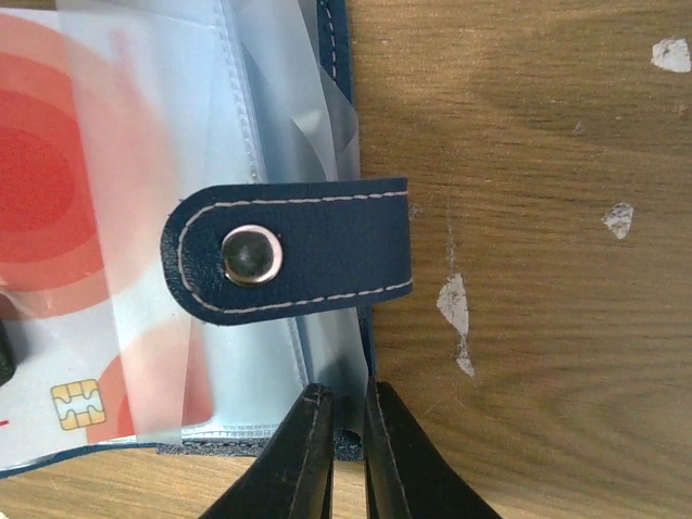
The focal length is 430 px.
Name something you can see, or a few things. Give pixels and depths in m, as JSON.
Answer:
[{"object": "card holder", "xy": [324, 254], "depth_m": 0.070}]

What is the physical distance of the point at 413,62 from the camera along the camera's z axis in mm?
87

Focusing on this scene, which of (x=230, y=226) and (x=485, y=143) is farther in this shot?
(x=485, y=143)

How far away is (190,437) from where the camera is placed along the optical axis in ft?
0.329

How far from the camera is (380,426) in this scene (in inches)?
2.89

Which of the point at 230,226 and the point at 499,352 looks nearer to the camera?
the point at 230,226

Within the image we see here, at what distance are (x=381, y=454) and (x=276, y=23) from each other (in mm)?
83

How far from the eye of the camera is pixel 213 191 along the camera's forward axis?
0.063 meters

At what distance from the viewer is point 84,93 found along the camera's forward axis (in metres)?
0.089

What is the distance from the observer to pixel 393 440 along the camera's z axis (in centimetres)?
6.7

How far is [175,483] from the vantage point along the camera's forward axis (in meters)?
0.113

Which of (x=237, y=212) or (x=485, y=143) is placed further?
(x=485, y=143)

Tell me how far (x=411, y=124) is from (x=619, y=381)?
0.228ft

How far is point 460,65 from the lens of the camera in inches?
3.36

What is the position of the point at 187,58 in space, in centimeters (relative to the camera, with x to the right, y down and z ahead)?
(-3.2, -4.1, 8.6)

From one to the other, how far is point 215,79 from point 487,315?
7.5 cm

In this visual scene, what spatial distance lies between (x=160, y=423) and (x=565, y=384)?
0.092 meters

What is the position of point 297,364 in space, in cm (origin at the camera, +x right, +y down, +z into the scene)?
(-1.1, 2.3, 9.3)
